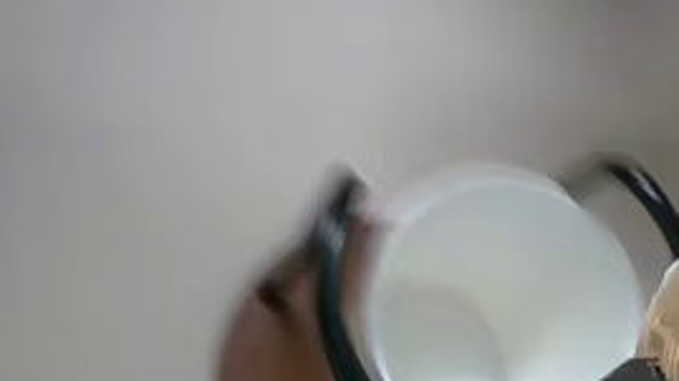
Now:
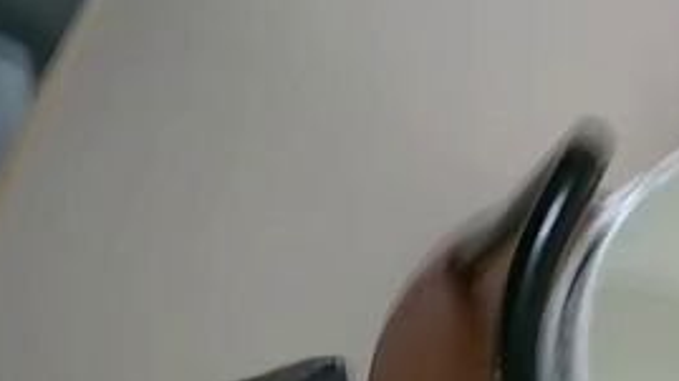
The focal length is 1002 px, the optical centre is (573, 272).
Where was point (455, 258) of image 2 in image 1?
[265, 289]
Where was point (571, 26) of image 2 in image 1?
[319, 89]
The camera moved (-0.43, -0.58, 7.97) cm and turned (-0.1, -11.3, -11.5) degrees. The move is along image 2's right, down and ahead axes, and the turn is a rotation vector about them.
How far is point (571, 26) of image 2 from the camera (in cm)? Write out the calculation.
Same point in image 1: (319, 89)
Lens distortion: small
With the camera's turn undone = (319, 89) rotated by (0.1, 11.3, 11.5) degrees = (561, 66)
Disparity in y = 66 − 26 = 40 px
Pixels from centre = 66 − 272 = -206 px
Depth = (focal length × move down − pixels from centre × move ahead) ÷ disparity = (1002 × (-0.58) − (-206) × 7.97) ÷ 40 = (-581.16 − (-1641.82)) ÷ 40 = 1060.66 ÷ 40 = 26.5 cm
